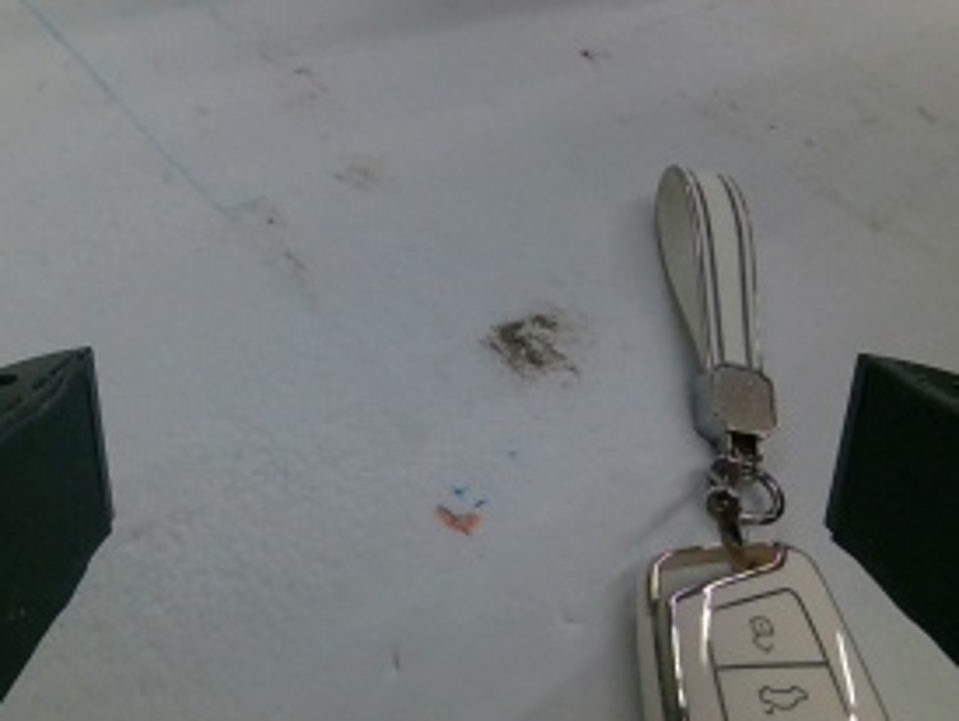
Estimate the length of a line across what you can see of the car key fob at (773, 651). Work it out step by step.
True size: about 3.8 cm
Endpoints: (638, 651), (855, 651)
Size in the image = 855 - 638 = 217 px
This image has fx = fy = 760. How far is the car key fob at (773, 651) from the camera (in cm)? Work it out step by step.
Depth = focal length * true size / size in the image = 760 * 3.8 / 217 = 13.3 cm
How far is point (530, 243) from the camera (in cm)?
21.8
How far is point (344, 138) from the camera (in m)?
0.235
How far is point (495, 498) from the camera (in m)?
0.163
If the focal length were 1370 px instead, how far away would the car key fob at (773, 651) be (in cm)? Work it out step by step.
Depth = focal length * true size / size in the image = 1370 * 3.8 / 217 = 24.0 cm
